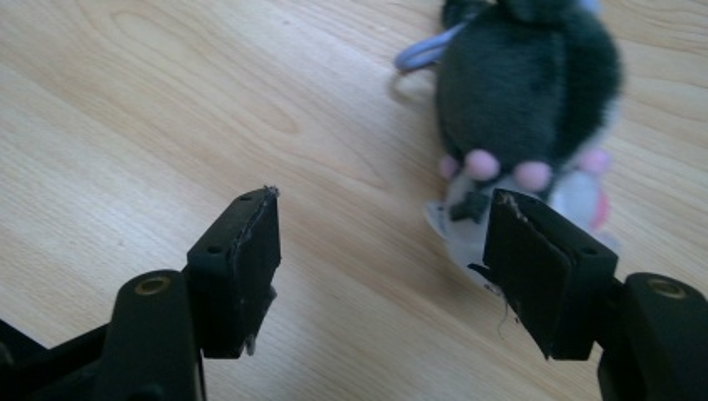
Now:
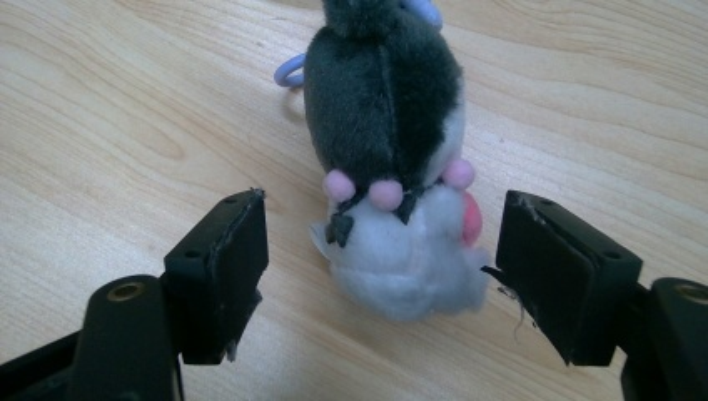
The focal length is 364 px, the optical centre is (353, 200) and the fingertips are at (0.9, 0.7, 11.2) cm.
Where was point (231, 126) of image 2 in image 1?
[342, 104]
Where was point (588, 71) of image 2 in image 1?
[694, 70]
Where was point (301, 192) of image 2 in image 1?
[409, 173]
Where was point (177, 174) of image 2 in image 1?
[290, 148]
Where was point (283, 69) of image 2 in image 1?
[407, 52]
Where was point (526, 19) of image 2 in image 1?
[633, 16]
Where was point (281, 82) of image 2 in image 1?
[399, 65]
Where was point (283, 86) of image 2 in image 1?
[397, 69]
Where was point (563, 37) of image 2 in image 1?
[670, 36]
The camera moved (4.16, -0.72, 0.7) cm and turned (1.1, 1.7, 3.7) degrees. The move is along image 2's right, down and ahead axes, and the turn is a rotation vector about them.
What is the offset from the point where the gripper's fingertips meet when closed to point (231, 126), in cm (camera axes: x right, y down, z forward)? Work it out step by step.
In image 1: (342, 104)
Lens distortion: small
Without the rotation = (342, 104) rotated by (-1.1, -1.7, -3.7) degrees = (325, 113)
Disparity in x = 325 - 231 = 94 px
Pixels from centre = 325 - 353 = -28 px
Depth = (focal length * move right - pixels from centre * move ahead) / disparity = (364 * 4.16 - (-28) * 0.7) / 94 = (1514.24 - (-19.6)) / 94 = 1533.84 / 94 = 16.3 cm
Right of the camera = (x - centre x) * depth / focal length = (231 - 353) * 16.3 / 364 = -5.5 cm
Down from the camera = (y - centre y) * depth / focal length = (126 - 200) * 16.3 / 364 = -3.3 cm
From the fingertips = (right, down, depth) - fingertips = (-5.5, -3.3, 16.3) - (0.9, 0.7, 11.2) = (-6.4, -4.0, 5.1) cm
Between the fingers? no
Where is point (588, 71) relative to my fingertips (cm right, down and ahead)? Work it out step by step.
In image 1: (694, 70)
Lens distortion: small
Without the rotation = (694, 70) rotated by (-1.1, -1.7, -3.7) degrees = (664, 60)
Disparity in x = 664 - 588 = 76 px
Pixels from centre = 664 - 353 = 311 px
Depth = (focal length * move right - pixels from centre * move ahead) / disparity = (364 * 4.16 - 311 * 0.7) / 76 = (1514.24 - 217.7) / 76 = 1296.54 / 76 = 17.1 cm
Right of the camera = (x - centre x) * depth / focal length = (588 - 353) * 17.1 / 364 = 11.0 cm
Down from the camera = (y - centre y) * depth / focal length = (71 - 200) * 17.1 / 364 = -6.1 cm
From the fingertips = (right, down, depth) - fingertips = (11.0, -6.1, 17.1) - (0.9, 0.7, 11.2) = (10.1, -6.8, 5.9) cm
Between the fingers? no
